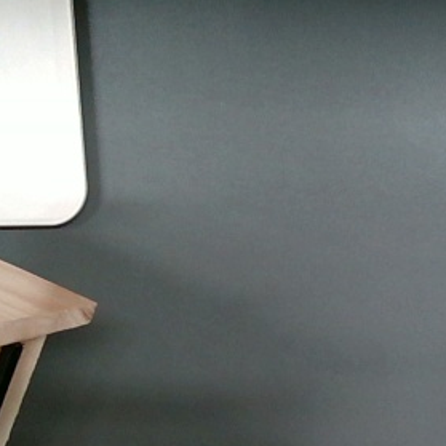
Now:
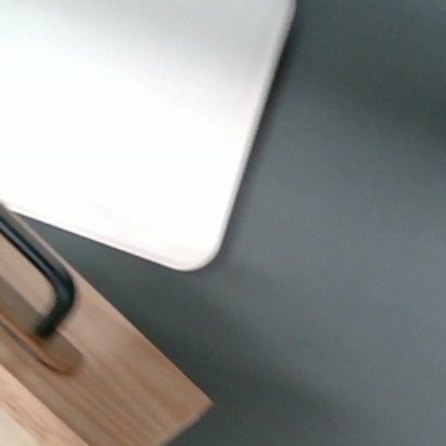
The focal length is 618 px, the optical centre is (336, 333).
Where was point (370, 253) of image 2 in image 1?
[230, 142]
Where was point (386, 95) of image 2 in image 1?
out of view
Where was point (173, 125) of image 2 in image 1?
[3, 88]
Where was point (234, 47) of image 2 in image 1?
out of view
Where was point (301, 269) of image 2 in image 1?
[173, 181]
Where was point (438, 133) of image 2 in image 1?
[251, 3]
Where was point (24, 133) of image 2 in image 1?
out of view
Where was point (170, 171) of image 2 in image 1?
[17, 134]
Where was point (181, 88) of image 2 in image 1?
out of view
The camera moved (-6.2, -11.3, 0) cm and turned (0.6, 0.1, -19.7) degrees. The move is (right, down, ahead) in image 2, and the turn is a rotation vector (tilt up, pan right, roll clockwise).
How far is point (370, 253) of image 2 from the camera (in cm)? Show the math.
In image 1: (230, 142)
Lens distortion: small
With the camera's turn undone = (230, 142) rotated by (-0.6, -0.1, 19.7) degrees = (299, 124)
Parallax in y = 124 - 253 = -129 px
Pixels from centre = 124 - 333 = -209 px
Depth = (focal length · move down - pixels from centre · move ahead) / parallax = (618 · (-11.3) - (-209) · 0) / (-129) = (-6983.4 - 0) / (-129) = -6983.4 / (-129) = 54.1 cm
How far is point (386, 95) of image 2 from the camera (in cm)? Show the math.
In image 1: out of view, so can't triangulate
Depth by eye ≈ 52.1 cm
